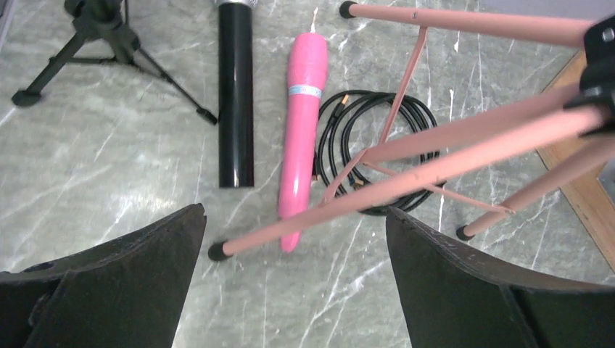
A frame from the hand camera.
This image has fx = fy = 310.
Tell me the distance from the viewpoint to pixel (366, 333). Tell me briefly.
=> 37.3 centimetres or so.
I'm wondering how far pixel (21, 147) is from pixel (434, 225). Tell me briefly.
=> Estimated: 45.8 centimetres.
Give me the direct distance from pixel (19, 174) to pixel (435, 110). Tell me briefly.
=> Around 47.2 centimetres.
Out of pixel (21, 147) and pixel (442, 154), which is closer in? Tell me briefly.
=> Pixel (21, 147) is closer to the camera.
